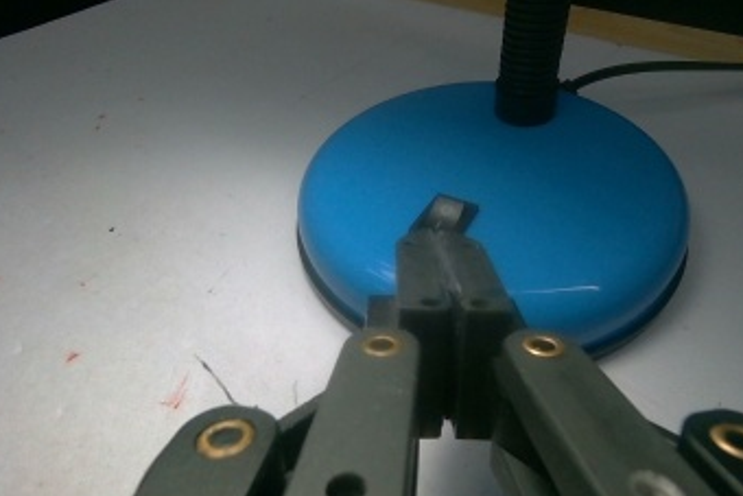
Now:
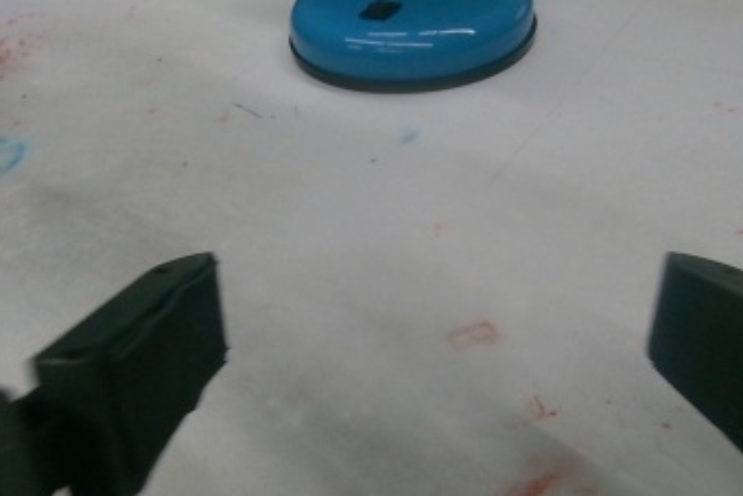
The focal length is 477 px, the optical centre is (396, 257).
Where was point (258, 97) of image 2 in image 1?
[239, 346]
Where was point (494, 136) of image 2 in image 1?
out of view
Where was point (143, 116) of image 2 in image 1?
[55, 370]
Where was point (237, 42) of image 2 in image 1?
[224, 204]
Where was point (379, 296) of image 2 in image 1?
out of view
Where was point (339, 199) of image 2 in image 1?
out of view
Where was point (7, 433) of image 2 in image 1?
on the gripper
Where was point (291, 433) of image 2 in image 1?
out of view
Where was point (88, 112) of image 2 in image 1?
out of view
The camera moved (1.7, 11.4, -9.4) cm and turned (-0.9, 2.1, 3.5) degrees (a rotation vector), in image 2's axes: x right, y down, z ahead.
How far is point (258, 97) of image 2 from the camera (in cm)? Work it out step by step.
Same point in image 1: (239, 346)
Lens distortion: small
With the camera's turn undone = (239, 346) rotated by (0.9, -2.1, -3.5) degrees = (225, 349)
Parallax in y = 349 - 97 = 252 px
Pixels from centre = 349 - 257 = 92 px
Depth = (focal length · move down - pixels from centre · move ahead) / parallax = (477 · 11.4 - 92 · (-9.4)) / 252 = (5437.8 - (-864.8)) / 252 = 6302.6 / 252 = 25.0 cm
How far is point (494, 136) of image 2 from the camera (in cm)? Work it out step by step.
Same point in image 1: out of view, so can't triangulate
Depth by eye ≈ 20.8 cm
